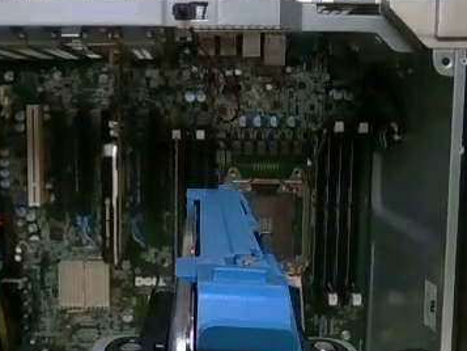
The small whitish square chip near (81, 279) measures 0.04 meters across.
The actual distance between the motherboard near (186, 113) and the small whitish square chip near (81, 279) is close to 0.17 meters.
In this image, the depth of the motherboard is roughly 0.44 meters.
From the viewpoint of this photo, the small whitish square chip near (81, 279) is 0.46 meters away.
